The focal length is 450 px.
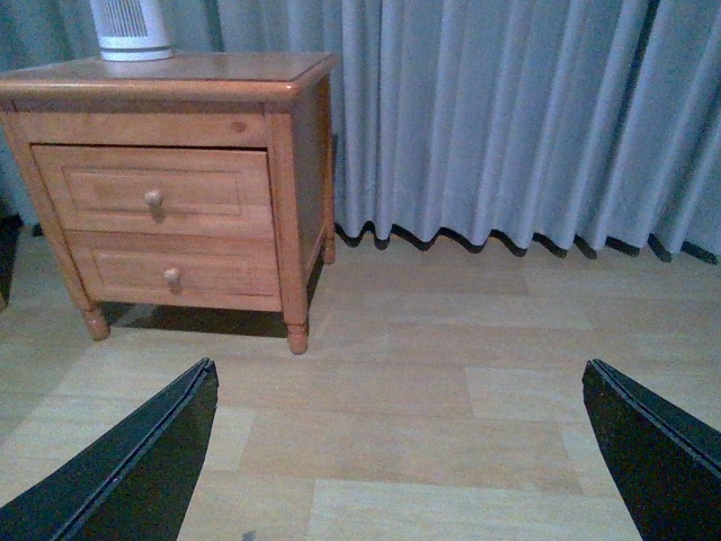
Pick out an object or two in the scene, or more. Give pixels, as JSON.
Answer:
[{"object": "nightstand", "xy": [203, 74]}]

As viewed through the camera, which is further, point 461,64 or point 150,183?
point 461,64

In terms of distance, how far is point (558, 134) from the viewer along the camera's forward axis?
0.969 meters

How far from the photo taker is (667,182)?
3.197ft

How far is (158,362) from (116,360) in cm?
8.4

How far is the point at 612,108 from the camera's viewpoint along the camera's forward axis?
35.62 inches

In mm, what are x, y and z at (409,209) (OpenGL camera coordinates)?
(117, 161, -1081)

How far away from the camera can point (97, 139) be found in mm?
661

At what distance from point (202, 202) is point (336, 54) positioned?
1.395 ft

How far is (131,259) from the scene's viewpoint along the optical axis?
2.509 ft

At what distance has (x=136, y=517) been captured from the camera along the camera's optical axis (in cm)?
7.2

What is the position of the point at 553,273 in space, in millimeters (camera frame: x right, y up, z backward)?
(495, 7, -1147)

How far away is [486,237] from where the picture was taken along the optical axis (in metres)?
1.112

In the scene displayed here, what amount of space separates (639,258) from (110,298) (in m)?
1.258

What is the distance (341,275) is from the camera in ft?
3.762

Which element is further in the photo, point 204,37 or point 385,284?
point 385,284

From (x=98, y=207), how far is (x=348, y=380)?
516mm

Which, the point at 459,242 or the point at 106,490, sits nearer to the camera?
the point at 106,490
